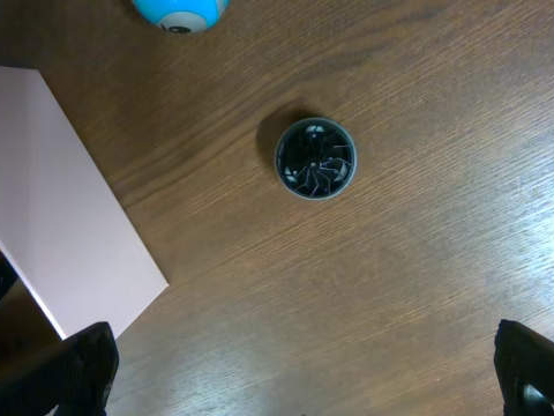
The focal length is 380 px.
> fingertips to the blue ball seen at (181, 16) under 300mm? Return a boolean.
true
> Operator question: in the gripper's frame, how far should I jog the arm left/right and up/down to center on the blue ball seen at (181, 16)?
left: 63mm / up: 81mm
